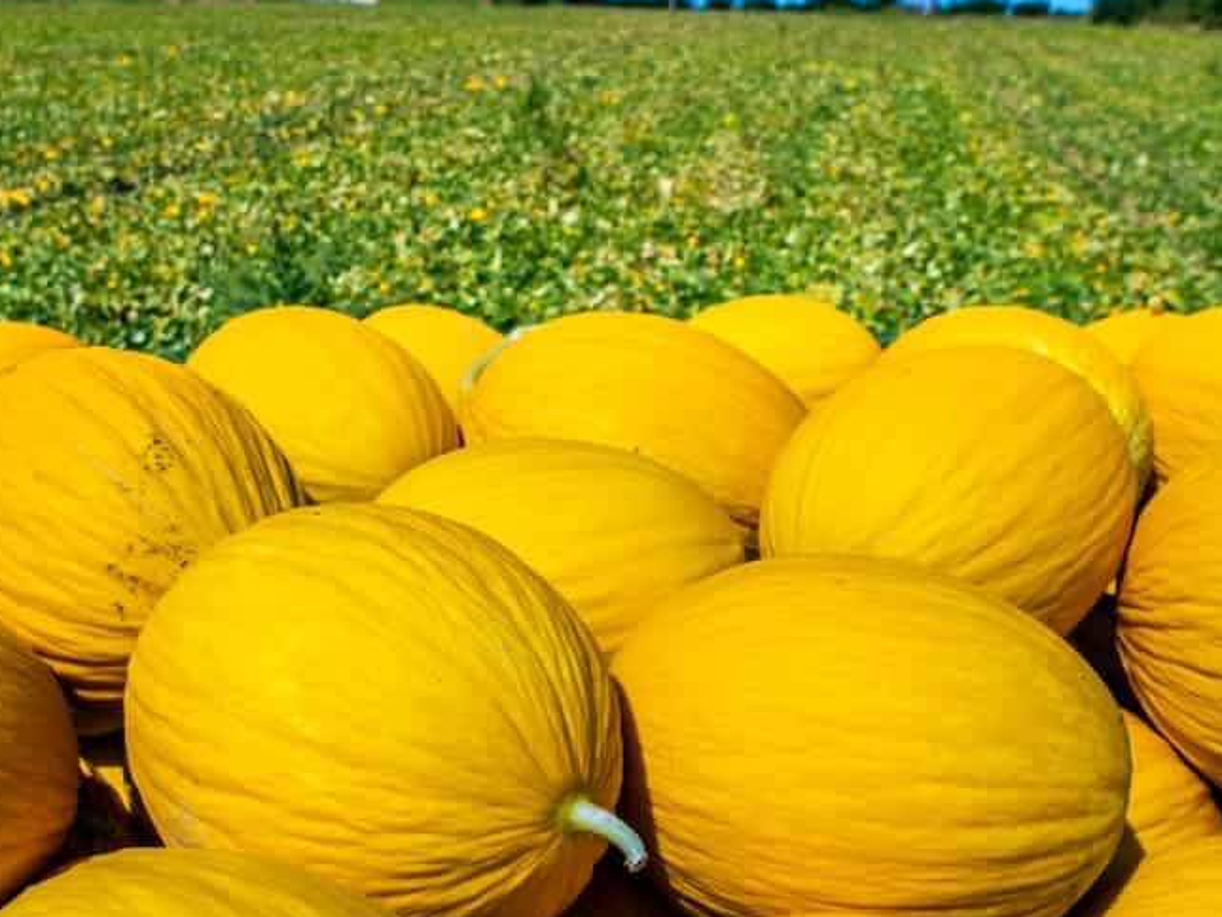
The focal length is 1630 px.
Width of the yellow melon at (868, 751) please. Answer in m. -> 0.151
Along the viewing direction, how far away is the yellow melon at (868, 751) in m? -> 0.706
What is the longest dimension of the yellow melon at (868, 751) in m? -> 0.220
